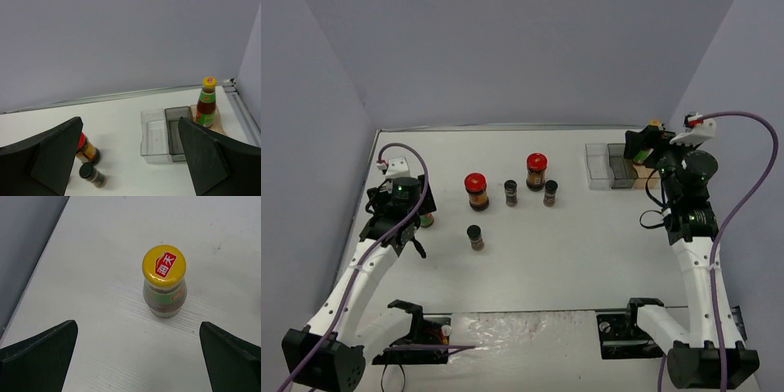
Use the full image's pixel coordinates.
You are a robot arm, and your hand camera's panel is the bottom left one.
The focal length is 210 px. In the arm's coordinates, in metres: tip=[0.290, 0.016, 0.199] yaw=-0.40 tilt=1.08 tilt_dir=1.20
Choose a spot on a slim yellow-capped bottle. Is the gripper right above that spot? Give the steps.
Slim yellow-capped bottle: at (164, 280)
Going straight down, the gripper lands at: (149, 335)
Offset right in the image ≈ 0.019 m
Offset up in the image ≈ 0.032 m
Image right, in the arm's axes = (cos(yaw), sin(yaw)) = (cos(-0.40), sin(-0.40)) = (0.921, -0.389)
Image up, in the arm's axes = (-sin(yaw), cos(yaw)) = (0.389, 0.921)
Move = offset right × image right + offset up × image up = 0.019 × (0.921, -0.389) + 0.032 × (0.389, 0.921) = (0.030, 0.022) m
New position = tip + move = (0.290, 0.016) + (0.030, 0.022) = (0.320, 0.038) m
Distance to move = √(0.030² + 0.022²) = 0.037 m
Lined up (within 0.02 m)? 0.037 ≥ 0.02, so no
